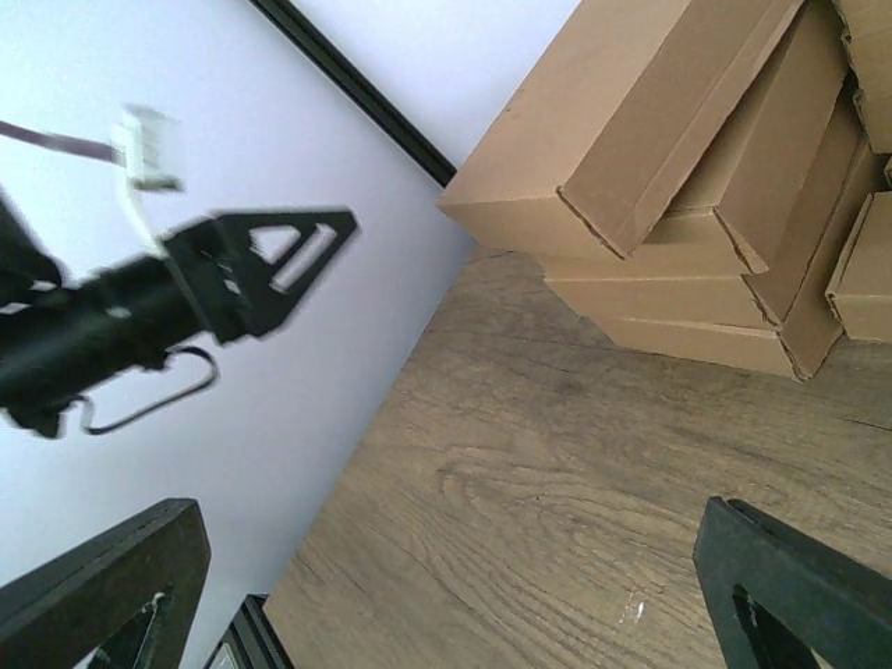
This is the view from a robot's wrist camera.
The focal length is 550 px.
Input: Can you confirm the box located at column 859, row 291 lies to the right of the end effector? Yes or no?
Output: Yes.
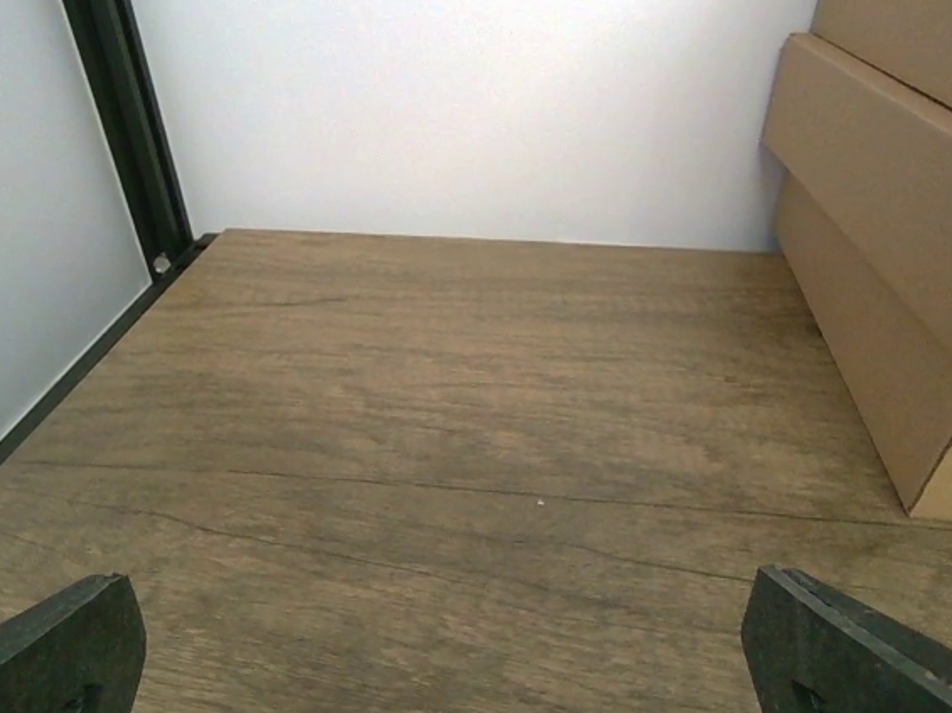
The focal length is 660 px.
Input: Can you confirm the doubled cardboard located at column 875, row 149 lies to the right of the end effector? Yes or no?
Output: Yes.
